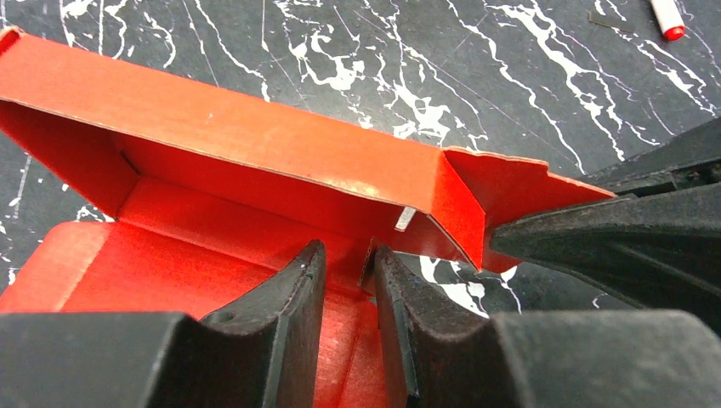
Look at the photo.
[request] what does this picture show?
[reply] A close-up of dark gripper fingers around the edge of an open red-orange box, with a white item with a red end lying on the veined dark surface behind it.
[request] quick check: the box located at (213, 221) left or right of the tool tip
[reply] That's left.
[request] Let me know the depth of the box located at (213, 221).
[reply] It's roughly 6.4 inches from the lens.
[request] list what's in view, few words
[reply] red-orange box, black gripper fingers, red-and-white pen-like item, small dark strip, marbled surface
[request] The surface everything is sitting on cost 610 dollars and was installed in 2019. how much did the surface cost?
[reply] 610 dollars
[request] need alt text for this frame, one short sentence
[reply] Black gripper fingers at an open red-orange box on a dark marble-patterned surface.
